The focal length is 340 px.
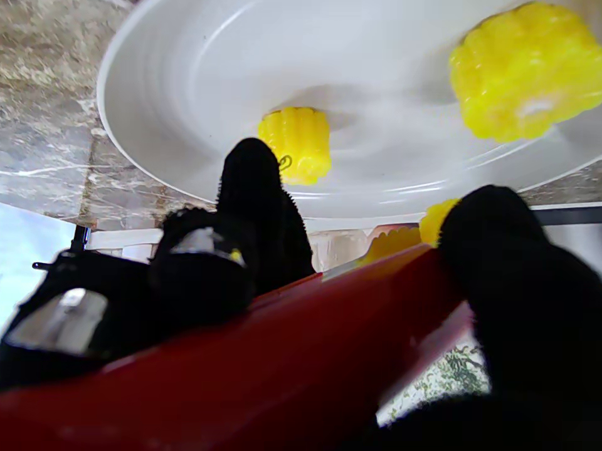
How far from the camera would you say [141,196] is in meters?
0.385

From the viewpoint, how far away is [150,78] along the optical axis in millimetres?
158

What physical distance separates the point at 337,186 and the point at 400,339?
0.238 metres

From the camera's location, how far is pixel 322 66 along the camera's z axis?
16.9 cm

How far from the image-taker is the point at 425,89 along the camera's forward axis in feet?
0.612

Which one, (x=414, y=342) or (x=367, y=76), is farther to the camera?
(x=367, y=76)

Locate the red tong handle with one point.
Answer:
(248, 363)

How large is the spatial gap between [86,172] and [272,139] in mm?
225

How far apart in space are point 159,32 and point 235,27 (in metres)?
0.032

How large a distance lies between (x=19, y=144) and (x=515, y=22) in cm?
33.4

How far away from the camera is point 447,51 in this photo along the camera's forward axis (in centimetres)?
16.0

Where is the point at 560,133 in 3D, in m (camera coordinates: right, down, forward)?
(0.133, -0.048, 0.198)

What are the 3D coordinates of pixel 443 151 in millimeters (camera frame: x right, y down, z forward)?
(95, -50, 247)

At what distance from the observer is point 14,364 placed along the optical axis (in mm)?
45

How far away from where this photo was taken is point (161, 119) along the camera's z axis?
192mm

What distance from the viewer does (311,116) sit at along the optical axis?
200mm

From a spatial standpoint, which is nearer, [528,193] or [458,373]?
[528,193]

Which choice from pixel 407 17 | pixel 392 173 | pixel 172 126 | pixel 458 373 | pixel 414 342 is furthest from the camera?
pixel 458 373
